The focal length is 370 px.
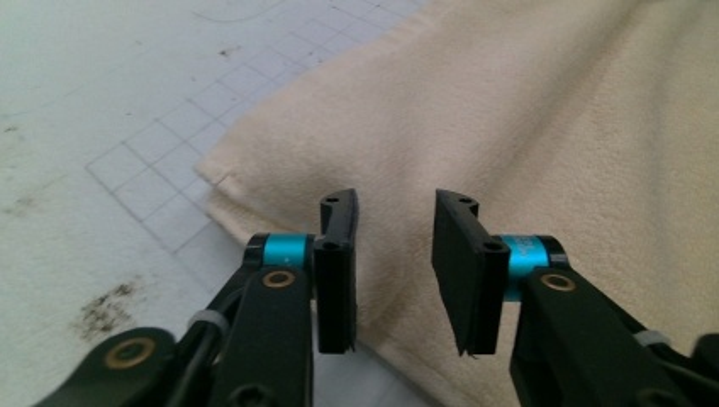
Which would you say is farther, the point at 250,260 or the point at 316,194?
the point at 316,194

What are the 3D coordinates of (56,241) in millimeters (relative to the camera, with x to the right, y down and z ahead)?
(-123, 16, 149)

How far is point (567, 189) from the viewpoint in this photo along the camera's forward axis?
0.16 m

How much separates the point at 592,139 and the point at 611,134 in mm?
10

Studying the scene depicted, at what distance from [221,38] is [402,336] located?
8.32 inches

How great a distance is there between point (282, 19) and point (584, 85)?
0.19 m

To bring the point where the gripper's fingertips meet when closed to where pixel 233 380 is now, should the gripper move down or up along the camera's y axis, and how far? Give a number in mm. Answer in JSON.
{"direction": "down", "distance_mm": 17}

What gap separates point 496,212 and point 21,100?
0.25m

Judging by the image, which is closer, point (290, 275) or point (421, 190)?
point (290, 275)

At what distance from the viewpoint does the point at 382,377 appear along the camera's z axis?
0.12 m

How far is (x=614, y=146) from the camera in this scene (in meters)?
0.17

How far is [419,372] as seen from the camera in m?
0.12

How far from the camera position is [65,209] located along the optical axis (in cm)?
15.7

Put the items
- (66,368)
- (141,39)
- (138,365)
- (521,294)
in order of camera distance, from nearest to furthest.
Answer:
(138,365) → (521,294) → (66,368) → (141,39)

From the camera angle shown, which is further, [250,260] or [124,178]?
[124,178]

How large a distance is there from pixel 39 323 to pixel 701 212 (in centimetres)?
26.2

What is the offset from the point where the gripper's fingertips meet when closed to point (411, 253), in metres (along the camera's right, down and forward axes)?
(0.007, 0.010, 0.010)

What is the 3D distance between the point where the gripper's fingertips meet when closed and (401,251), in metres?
0.01

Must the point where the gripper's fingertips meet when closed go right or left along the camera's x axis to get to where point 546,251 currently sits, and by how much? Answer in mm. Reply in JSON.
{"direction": "right", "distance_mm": 30}

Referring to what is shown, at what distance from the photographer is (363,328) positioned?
109 millimetres

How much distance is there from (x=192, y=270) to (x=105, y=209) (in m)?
0.05

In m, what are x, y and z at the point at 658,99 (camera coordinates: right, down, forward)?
(0.161, -0.055, 0.194)

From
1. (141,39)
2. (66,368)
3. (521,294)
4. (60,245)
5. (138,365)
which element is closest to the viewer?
(138,365)

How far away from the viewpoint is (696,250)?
14.4cm

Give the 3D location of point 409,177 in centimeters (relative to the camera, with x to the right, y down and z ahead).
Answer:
(1.9, -0.9, 13.3)

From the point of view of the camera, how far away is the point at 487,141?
6.14 inches

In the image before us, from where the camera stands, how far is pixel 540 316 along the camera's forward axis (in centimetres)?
6.3
